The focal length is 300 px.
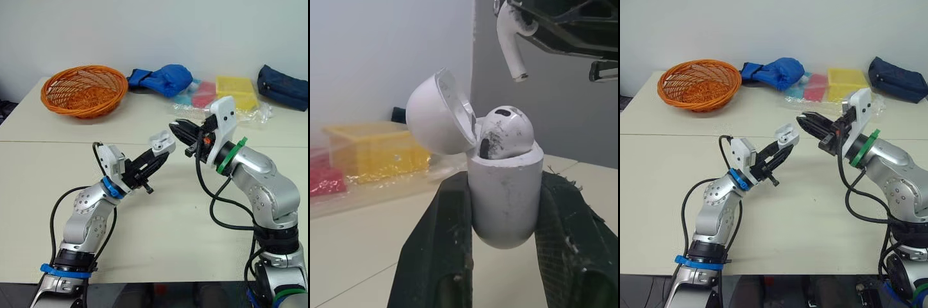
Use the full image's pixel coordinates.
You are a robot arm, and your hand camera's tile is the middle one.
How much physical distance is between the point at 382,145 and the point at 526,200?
0.45m

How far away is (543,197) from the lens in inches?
3.10

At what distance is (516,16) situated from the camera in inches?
3.18

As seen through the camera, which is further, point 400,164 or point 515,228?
point 400,164

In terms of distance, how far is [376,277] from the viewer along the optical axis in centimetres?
24.8

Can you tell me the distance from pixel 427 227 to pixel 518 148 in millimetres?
29

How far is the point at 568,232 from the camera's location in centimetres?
6.3

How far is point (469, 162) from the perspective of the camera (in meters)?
0.08

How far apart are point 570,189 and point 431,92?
0.142 ft

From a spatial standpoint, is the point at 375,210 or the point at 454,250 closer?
the point at 454,250

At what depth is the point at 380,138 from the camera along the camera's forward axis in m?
0.50

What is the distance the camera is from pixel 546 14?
0.08m

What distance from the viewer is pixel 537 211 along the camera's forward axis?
0.266ft

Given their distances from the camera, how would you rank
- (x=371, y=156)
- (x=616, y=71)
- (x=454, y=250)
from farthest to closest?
(x=371, y=156), (x=616, y=71), (x=454, y=250)

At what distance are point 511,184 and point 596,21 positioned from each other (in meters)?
0.05

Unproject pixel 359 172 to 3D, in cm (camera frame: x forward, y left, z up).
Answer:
(47.0, 16.2, -3.0)

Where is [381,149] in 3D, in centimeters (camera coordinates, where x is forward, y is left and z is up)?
(49.9, 13.6, 0.7)
